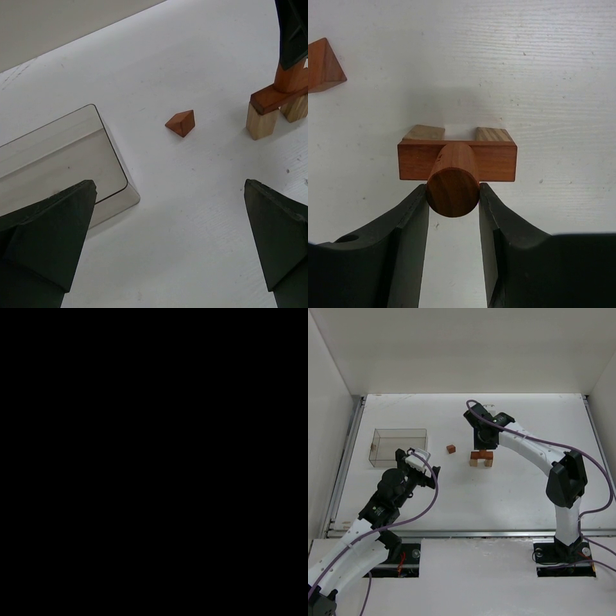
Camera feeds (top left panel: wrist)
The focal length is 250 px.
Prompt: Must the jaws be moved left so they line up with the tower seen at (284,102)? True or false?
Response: False.

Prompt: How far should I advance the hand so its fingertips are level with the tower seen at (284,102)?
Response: 177 mm.

